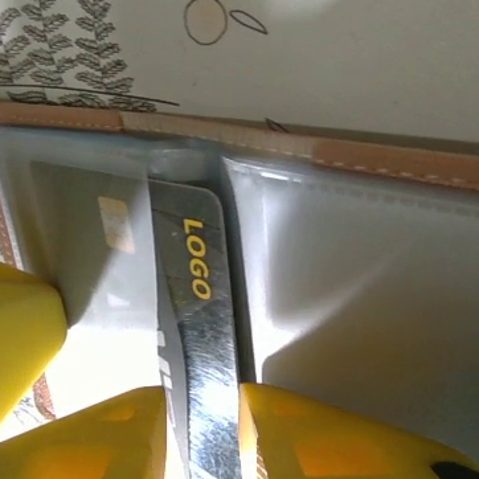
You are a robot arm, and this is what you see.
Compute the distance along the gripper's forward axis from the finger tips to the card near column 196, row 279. Around 1.0 centimeters.
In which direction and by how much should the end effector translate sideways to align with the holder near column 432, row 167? 2.9 centimeters right.
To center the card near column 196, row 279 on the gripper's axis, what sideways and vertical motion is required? 0.1 centimeters left and 2.1 centimeters up.
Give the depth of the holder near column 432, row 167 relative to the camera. Around 6.7 centimeters.
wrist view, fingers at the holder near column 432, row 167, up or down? Up.
